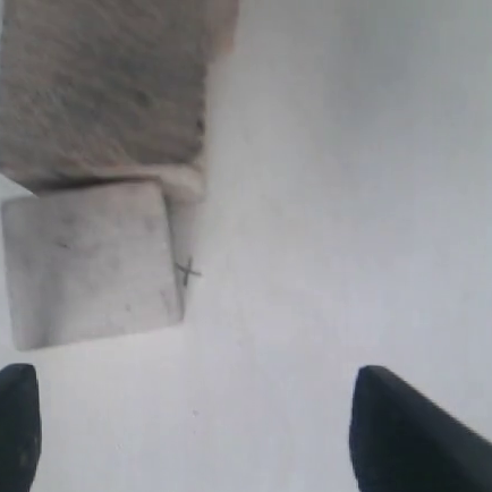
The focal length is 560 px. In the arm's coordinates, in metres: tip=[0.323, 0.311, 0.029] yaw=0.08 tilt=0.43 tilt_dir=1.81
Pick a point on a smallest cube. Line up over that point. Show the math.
Smallest cube: at (91, 266)
Spot straight below the gripper: (201, 367)
Error right in the picture ≈ -0.026 m
Error up in the picture ≈ 0.028 m
Picture right, in the arm's axes = (cos(yaw), sin(yaw)) = (cos(0.08), sin(0.08)) = (0.997, 0.080)
Picture up, in the arm's axes = (-sin(yaw), cos(yaw)) = (-0.080, 0.997)
Move = error right * picture right + error up * picture up = -0.026 * (0.997, 0.080) + 0.028 * (-0.080, 0.997) = (-0.028, 0.026) m
New position = tip + move = (0.323, 0.311) + (-0.028, 0.026) = (0.295, 0.337) m
Length of the move = sqrt((-0.028)^2 + 0.026^2) = 0.038 m
Lined up before moving (within 0.02 m)? 0.038 >= 0.02, so no
